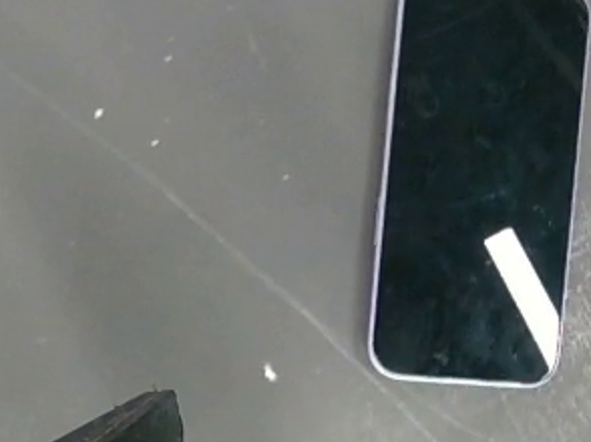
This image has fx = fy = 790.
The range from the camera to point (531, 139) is 28 centimeters.
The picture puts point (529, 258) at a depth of 28 centimeters.
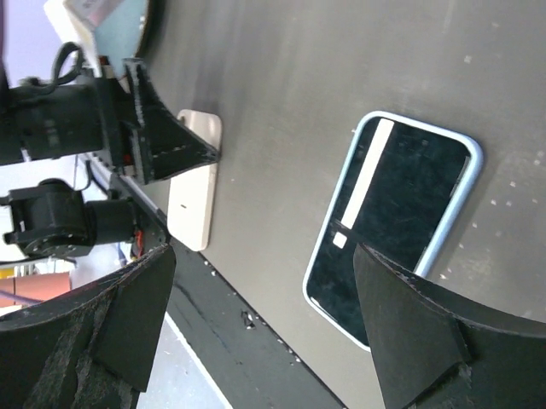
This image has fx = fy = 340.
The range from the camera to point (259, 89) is 30 centimeters.
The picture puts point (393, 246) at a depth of 21 centimeters.
